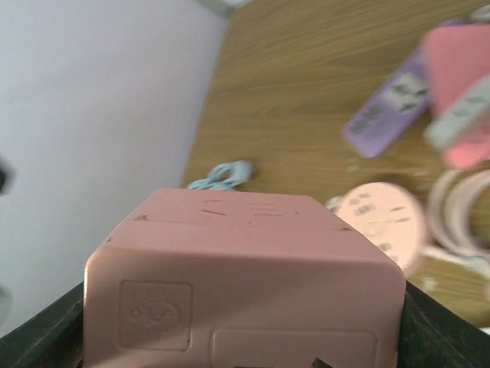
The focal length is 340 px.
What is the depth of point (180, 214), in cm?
8.8
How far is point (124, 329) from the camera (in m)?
0.063
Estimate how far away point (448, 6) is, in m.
0.388
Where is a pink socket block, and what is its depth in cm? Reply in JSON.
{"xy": [211, 278], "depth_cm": 6.3}
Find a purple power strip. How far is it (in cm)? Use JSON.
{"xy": [399, 102], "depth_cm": 36.0}
